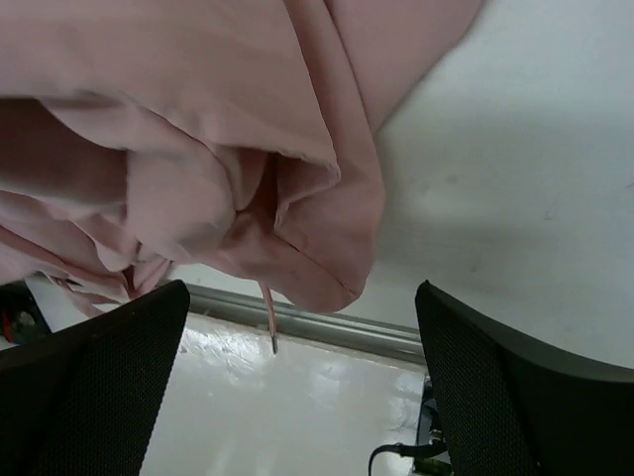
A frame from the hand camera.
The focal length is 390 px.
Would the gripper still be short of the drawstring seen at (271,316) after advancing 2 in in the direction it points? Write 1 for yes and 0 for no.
1
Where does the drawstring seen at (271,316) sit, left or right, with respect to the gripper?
Left.
